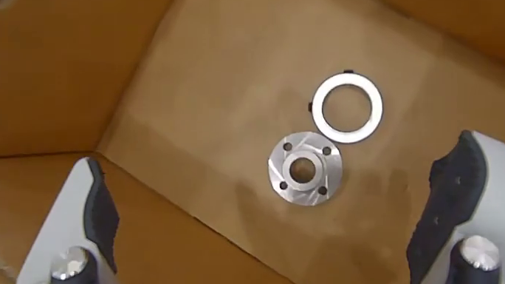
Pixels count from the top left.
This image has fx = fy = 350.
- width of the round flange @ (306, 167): 5.7 cm
